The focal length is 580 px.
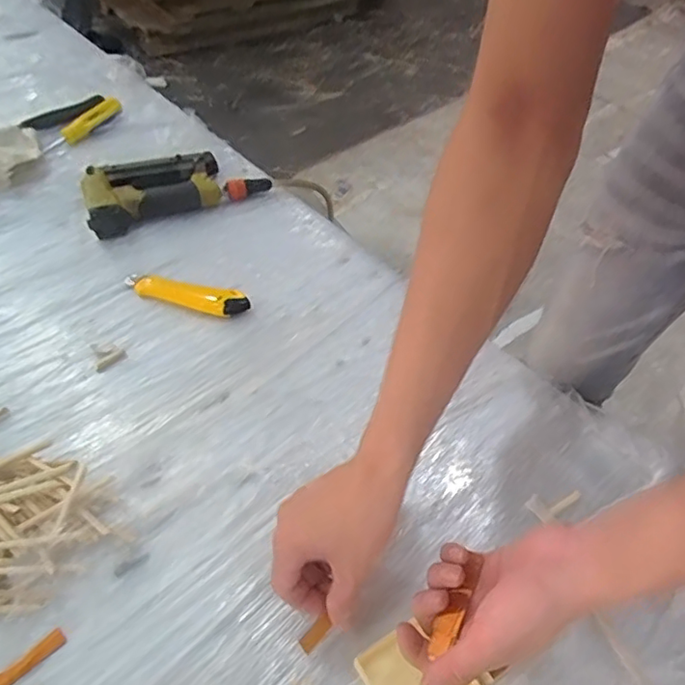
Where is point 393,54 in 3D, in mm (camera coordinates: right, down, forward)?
(222, -1194, 2589)

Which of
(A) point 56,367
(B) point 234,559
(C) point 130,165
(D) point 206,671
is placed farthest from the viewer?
(C) point 130,165

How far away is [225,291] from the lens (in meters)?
0.70

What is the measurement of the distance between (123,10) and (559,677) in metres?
2.81

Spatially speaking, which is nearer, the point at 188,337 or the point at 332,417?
the point at 332,417

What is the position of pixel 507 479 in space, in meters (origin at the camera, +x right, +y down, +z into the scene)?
(0.163, 0.135, 0.549)

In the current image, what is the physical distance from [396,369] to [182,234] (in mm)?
508

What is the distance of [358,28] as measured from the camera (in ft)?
8.78

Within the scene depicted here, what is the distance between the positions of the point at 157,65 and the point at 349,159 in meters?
0.88

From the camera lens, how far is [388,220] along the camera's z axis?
70.65 inches

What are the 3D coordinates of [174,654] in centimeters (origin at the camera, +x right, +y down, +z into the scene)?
(-13.1, 24.5, 43.3)

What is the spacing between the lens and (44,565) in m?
0.47

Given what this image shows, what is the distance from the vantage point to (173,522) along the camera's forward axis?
1.663 ft

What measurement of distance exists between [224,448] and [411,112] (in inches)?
76.71

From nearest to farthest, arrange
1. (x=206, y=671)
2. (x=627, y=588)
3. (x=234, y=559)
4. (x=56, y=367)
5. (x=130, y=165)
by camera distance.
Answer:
1. (x=627, y=588)
2. (x=206, y=671)
3. (x=234, y=559)
4. (x=56, y=367)
5. (x=130, y=165)

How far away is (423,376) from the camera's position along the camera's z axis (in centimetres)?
39.0

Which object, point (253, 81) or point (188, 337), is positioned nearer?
point (188, 337)

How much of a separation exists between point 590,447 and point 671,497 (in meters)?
0.26

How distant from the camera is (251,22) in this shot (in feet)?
8.30

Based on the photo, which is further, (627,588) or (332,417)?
(332,417)

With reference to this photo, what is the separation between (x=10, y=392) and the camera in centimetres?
61.1

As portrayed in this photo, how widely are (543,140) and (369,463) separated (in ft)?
0.77

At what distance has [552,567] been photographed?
329 mm
